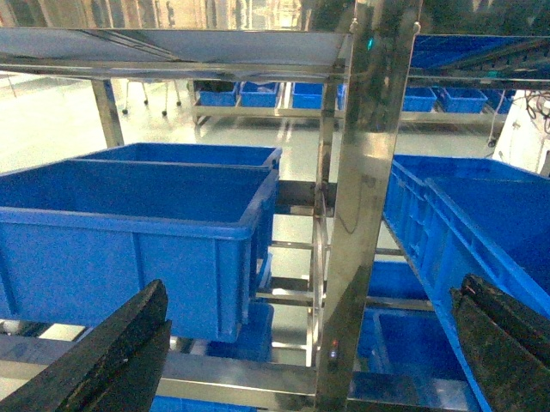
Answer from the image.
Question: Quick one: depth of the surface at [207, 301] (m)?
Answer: Approximately 0.440 m.

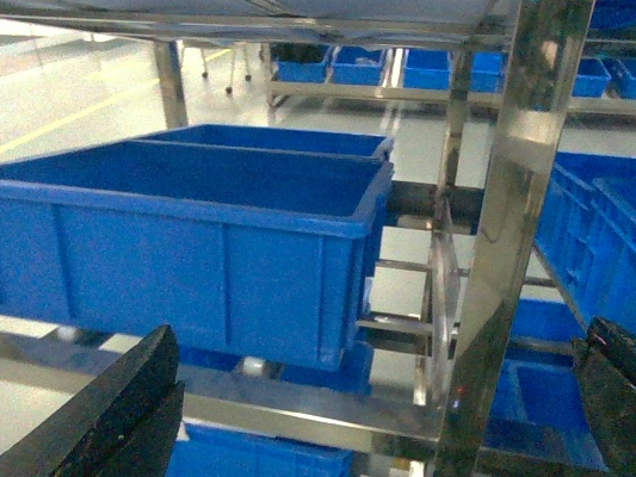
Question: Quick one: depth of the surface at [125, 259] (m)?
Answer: Approximately 0.520 m.

